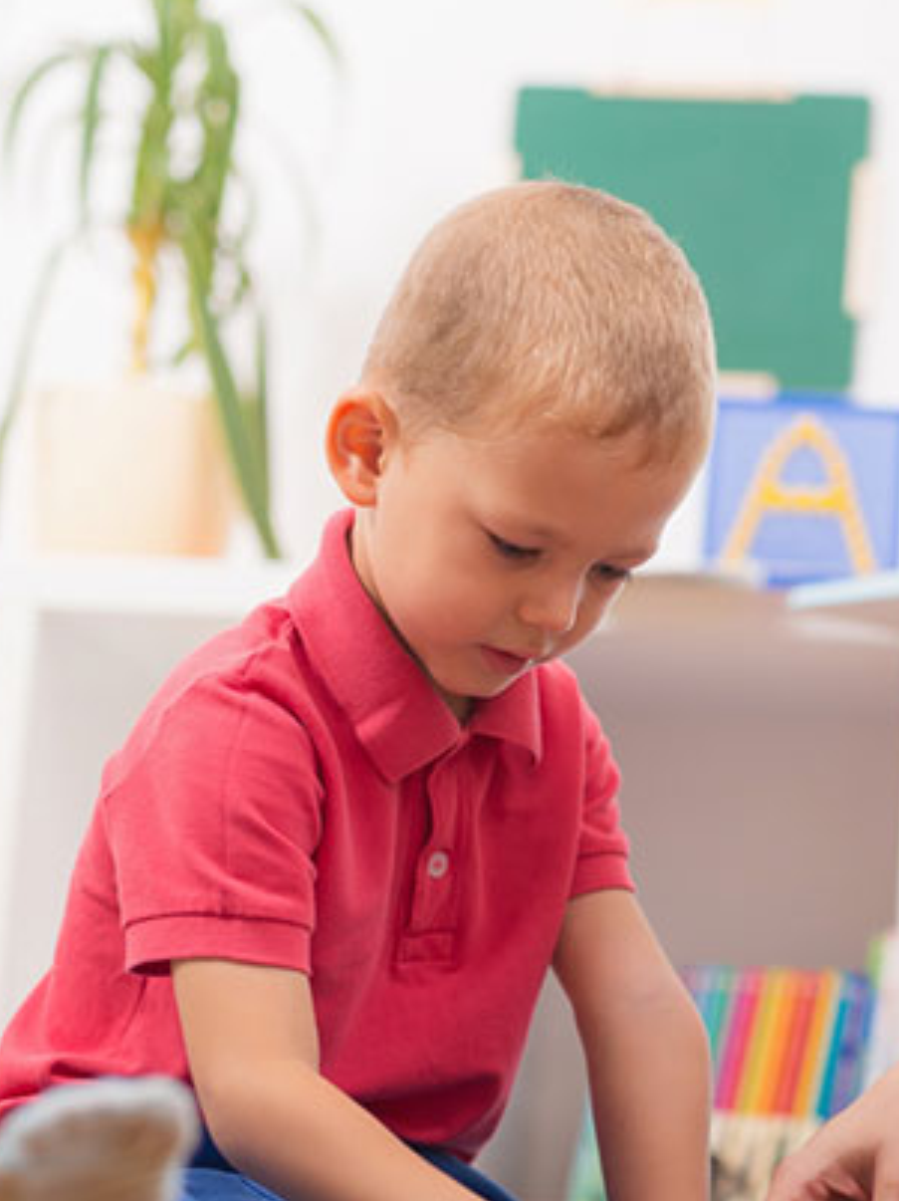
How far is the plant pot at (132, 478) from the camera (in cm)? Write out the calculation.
Edge pixels: (28, 473), (229, 472)
True span ≈ 18.3 cm
Apparent span = √((229 − 28)² + (473 − 472)²) = 201 px
Focal length ≈ 2350 px
Distance from the camera = focal length × true span ÷ apparent span = 2350 × 18.3 ÷ 201 = 214.0 cm
